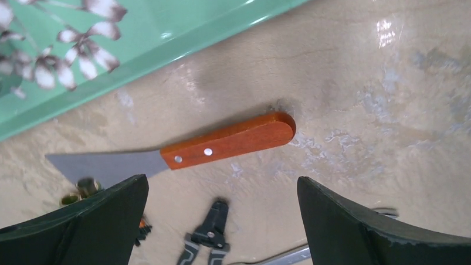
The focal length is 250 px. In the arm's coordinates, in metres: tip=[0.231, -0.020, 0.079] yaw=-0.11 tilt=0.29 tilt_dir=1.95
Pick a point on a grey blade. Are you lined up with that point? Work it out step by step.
Grey blade: at (109, 167)
Where the gripper would land: (234, 137)
Error right in the image ≈ -0.126 m
Error up in the image ≈ -0.056 m
Image right, in the arm's axes = (cos(yaw), sin(yaw)) = (cos(-0.11), sin(-0.11)) = (0.994, -0.110)
Image up, in the arm's axes = (-sin(yaw), cos(yaw)) = (0.110, 0.994)
Move = error right * image right + error up * image up = -0.126 * (0.994, -0.110) + (-0.056) * (0.110, 0.994) = (-0.131, -0.042) m
Goal = tip + move = (0.231, -0.020) + (-0.131, -0.042) = (0.100, -0.062) m
Distance to move = sqrt((-0.131)^2 + (-0.042)^2) = 0.138 m
Lined up (within 0.02 m)? 0.138 >= 0.02, so no
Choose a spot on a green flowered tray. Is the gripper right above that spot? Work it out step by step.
Green flowered tray: at (68, 48)
Where the gripper would land: (234, 137)
Error right in the image ≈ -0.124 m
Error up in the image ≈ 0.059 m
Image right, in the arm's axes = (cos(yaw), sin(yaw)) = (cos(-0.11), sin(-0.11)) = (0.994, -0.110)
Image up, in the arm's axes = (-sin(yaw), cos(yaw)) = (0.110, 0.994)
Move = error right * image right + error up * image up = -0.124 * (0.994, -0.110) + 0.059 * (0.110, 0.994) = (-0.117, 0.072) m
Goal = tip + move = (0.231, -0.020) + (-0.117, 0.072) = (0.114, 0.052) m
Distance to move = sqrt((-0.117)^2 + 0.072^2) = 0.137 m
Lined up (within 0.02 m)? 0.137 >= 0.02, so no
